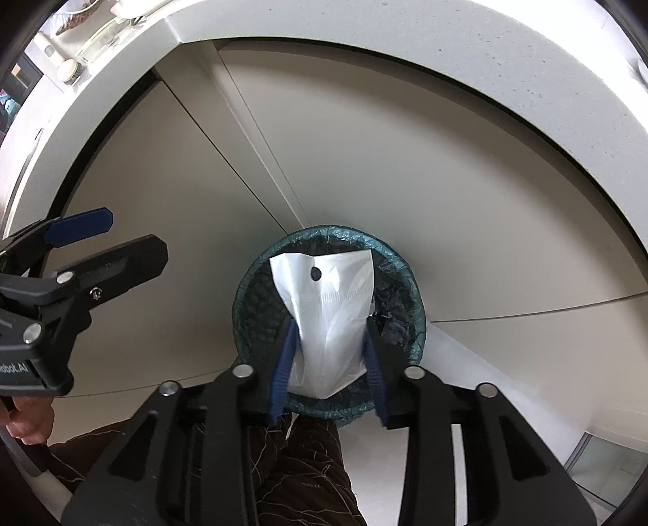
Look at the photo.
Question: Locate the bin with one point.
Answer: (x=263, y=317)

Question: What's the range from the camera to the surface at (x=168, y=171)? Round it.
Answer: 22 cm

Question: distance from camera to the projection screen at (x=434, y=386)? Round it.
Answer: can't see any projection screen

